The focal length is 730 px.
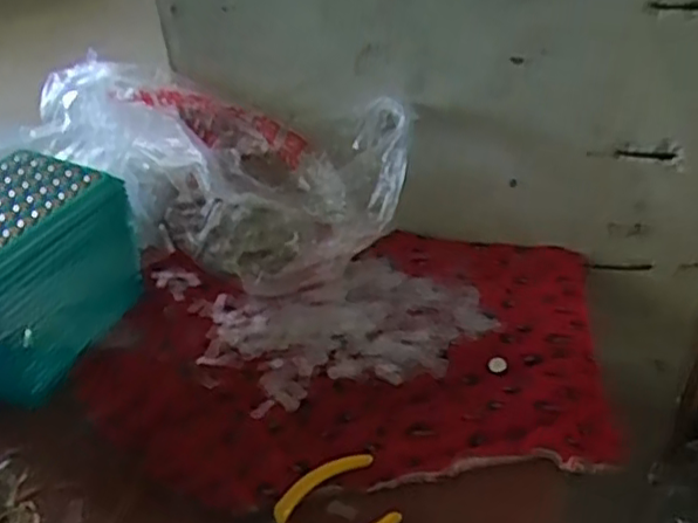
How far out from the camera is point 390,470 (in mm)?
414

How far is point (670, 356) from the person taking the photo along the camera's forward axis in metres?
0.60

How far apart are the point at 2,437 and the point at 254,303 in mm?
184

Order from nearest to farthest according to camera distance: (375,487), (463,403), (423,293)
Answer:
(375,487) → (463,403) → (423,293)

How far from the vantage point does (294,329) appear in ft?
1.68

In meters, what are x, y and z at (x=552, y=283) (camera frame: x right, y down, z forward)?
(0.154, 0.017, 0.543)

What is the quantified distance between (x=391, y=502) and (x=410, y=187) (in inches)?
10.77

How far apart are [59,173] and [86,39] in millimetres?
143

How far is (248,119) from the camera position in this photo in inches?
22.85

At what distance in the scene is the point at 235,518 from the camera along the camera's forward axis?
0.39m

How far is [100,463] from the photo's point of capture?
433 mm

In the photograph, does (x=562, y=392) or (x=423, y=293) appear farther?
(x=423, y=293)

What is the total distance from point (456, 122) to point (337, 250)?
130mm

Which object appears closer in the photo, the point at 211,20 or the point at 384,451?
the point at 384,451

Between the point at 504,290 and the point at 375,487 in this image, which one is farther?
the point at 504,290

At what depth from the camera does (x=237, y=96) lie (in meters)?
0.60

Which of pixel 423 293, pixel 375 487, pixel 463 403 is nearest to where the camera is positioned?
pixel 375 487

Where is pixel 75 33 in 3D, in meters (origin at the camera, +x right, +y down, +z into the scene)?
(-0.216, -0.181, 0.589)

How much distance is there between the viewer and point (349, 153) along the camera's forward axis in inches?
22.32

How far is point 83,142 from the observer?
580mm

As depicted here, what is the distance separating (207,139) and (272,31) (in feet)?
0.37

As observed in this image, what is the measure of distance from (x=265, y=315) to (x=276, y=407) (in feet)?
0.30

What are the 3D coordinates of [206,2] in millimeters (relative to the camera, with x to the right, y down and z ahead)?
(-107, -196, 559)
